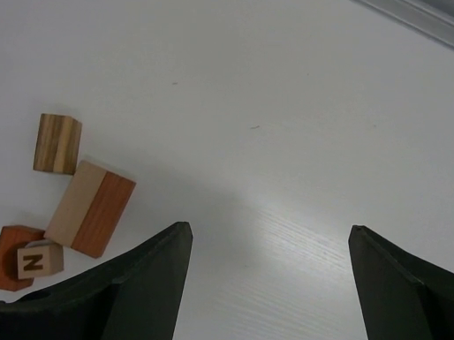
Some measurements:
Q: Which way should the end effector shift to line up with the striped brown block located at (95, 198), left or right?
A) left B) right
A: A) left
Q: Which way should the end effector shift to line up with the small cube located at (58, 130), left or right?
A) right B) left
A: B) left
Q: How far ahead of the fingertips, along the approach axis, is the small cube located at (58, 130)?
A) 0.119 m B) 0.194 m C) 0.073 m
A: B) 0.194 m
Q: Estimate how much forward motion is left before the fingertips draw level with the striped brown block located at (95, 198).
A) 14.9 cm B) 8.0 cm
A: A) 14.9 cm
